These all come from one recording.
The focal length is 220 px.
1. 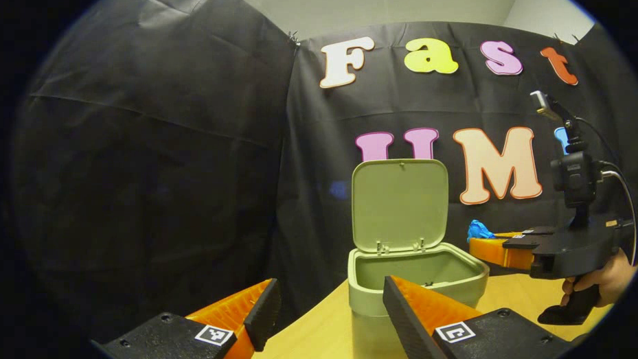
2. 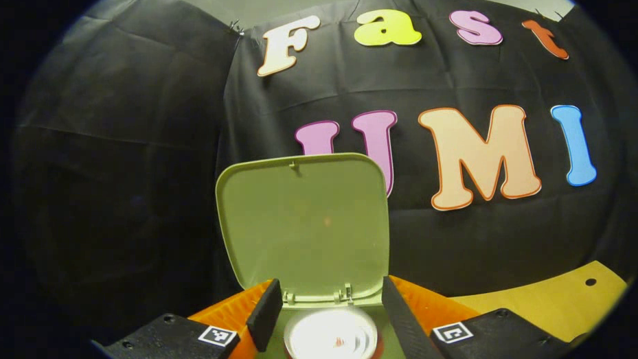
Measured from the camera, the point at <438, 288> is 530 mm away.
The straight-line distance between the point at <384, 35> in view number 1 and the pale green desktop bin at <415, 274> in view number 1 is 1130 mm.
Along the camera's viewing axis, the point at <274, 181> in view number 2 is 235 mm out.
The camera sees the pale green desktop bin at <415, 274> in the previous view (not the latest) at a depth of 404 mm.
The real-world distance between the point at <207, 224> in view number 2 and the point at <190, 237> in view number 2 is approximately 97 mm.
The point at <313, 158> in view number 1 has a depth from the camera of 996 mm.
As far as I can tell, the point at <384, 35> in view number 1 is 826 mm from the camera.
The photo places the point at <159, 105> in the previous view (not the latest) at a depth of 419 mm.
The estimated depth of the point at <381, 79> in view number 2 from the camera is 586 mm.
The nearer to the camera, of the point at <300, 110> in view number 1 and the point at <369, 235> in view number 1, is the point at <369, 235> in view number 1.
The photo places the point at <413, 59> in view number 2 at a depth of 549 mm.
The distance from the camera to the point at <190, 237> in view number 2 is 641 mm.
